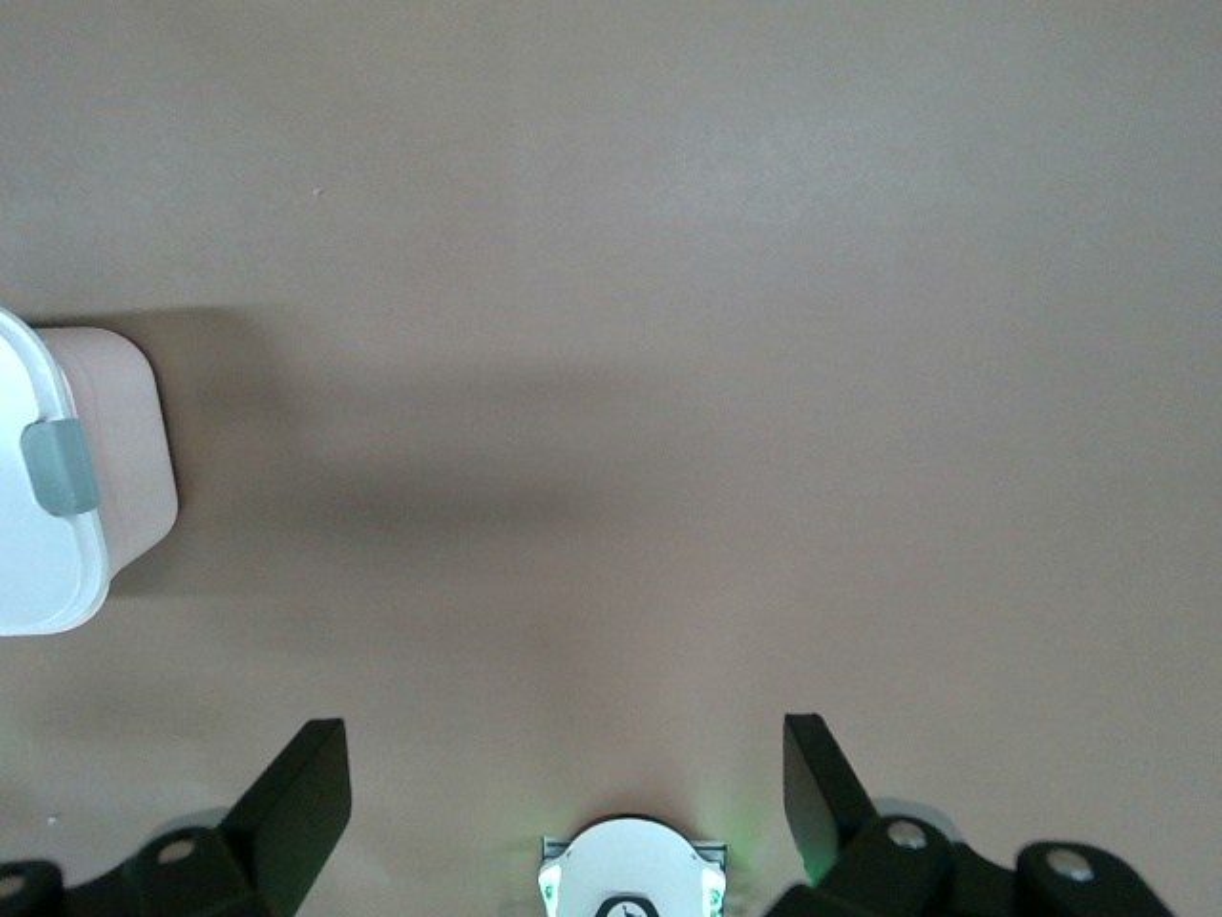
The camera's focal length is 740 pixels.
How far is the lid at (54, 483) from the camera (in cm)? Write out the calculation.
Actual span ≈ 19.5 cm
Endpoints: (54, 362), (54, 631)
Apparent span = 631 - 362 = 269 px
Distance = focal length * actual span / apparent span = 740 * 19.5 / 269 = 53.6 cm
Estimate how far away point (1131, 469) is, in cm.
61.4
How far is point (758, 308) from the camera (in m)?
0.595
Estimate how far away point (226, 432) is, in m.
0.645
